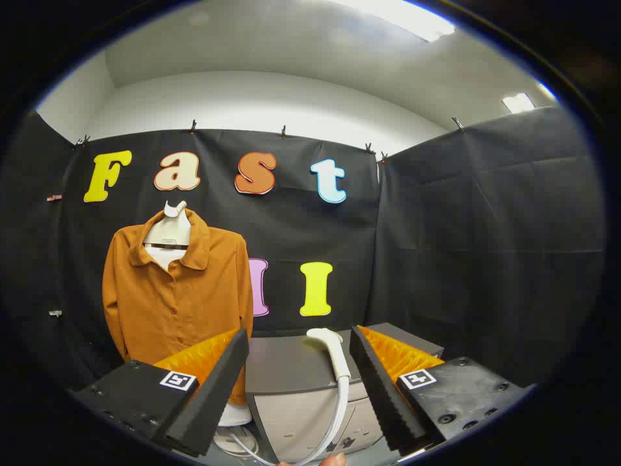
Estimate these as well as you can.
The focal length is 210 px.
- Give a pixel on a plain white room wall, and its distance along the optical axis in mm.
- <270, 98>, 1221 millimetres
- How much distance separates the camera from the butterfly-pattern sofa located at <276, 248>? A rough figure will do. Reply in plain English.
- I don't see a butterfly-pattern sofa.
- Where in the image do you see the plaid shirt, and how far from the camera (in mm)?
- I can't find the plaid shirt in this picture.
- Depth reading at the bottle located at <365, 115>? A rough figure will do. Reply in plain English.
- This image doesn't seem to have a bottle in it.
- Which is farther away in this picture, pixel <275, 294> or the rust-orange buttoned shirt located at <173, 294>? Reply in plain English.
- Looks like pixel <275, 294>.
